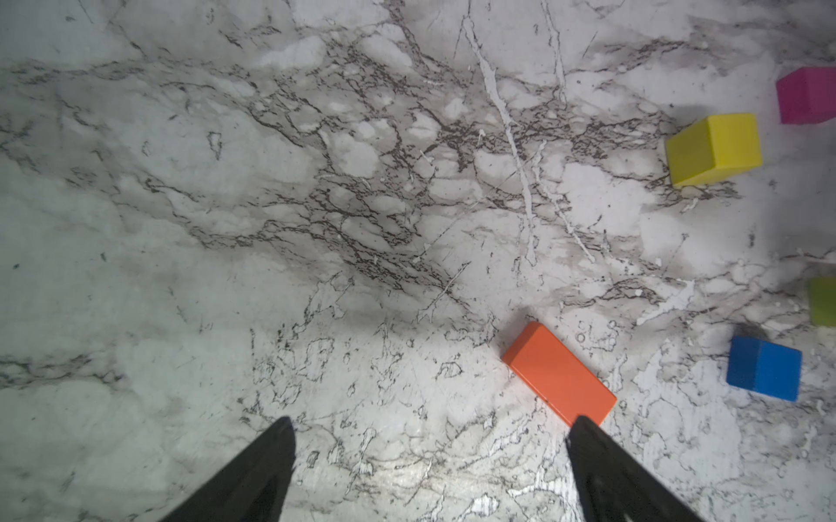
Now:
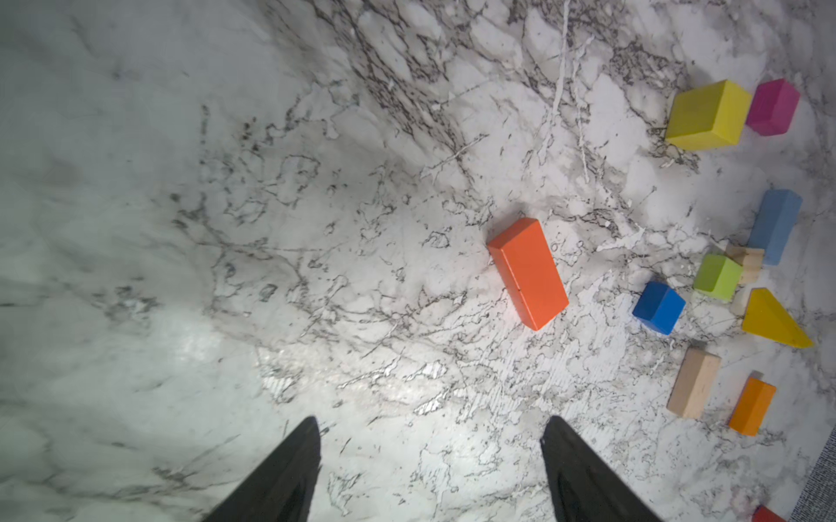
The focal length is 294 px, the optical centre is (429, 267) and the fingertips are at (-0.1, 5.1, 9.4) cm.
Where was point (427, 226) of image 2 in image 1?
[436, 360]
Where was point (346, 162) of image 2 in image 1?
[354, 331]
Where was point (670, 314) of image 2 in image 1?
[780, 374]
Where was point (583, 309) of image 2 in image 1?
[648, 394]
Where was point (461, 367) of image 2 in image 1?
[515, 497]
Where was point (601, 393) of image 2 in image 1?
[729, 498]
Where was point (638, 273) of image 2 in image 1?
[710, 332]
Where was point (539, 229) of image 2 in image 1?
[547, 332]
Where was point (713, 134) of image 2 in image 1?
[721, 168]
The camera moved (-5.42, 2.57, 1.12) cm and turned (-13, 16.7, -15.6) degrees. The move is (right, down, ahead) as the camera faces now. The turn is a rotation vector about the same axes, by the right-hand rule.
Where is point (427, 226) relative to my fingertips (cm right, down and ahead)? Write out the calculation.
Same point in image 1: (436, 360)
Lens distortion: small
Without the rotation = (436, 360) rotated by (13, -16.7, 15.6) degrees = (334, 280)
Shift in x = 334 − 427 = -93 px
Pixels from centre = 334 − 429 = -95 px
Depth = (focal length × move right − pixels from centre × move ahead) ÷ shift = (294 × (-5.42) − (-95) × 1.12) ÷ (-93) = (-1593.48 − (-106.4)) ÷ (-93) = -1487.08 ÷ (-93) = 16.0 cm
Right of the camera = (x − centre x) × depth ÷ focal length = (427 − 429) × 16.0 ÷ 294 = -0.1 cm
Down from the camera = (y − centre y) × depth ÷ focal length = (226 − 267) × 16.0 ÷ 294 = -2.2 cm
From the fingertips = (right, down, depth) − fingertips = (-0.1, -2.2, 16.0) − (-0.1, 5.1, 9.4) = (0.0, -7.3, 6.6) cm
Is that point where the fingertips would close? no
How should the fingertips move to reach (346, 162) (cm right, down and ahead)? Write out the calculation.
Same point in image 1: (354, 331)
Lens distortion: small
Without the rotation = (354, 331) rotated by (13, -16.7, 15.6) degrees = (248, 230)
Shift in x = 248 − 346 = -98 px
Pixels from centre = 248 − 429 = -181 px
Depth = (focal length × move right − pixels from centre × move ahead) ÷ shift = (294 × (-5.42) − (-181) × 1.12) ÷ (-98) = (-1593.48 − (-202.72)) ÷ (-98) = -1390.76 ÷ (-98) = 14.2 cm
Right of the camera ≈ -4.0 cm
Down from the camera ≈ -4.8 cm
From the fingertips = (right, down, depth) − fingertips = (-4.0, -4.8, 14.2) − (-0.1, 5.1, 9.4) = (-3.9, -9.9, 4.8) cm
Is that point where the fingertips would close? no
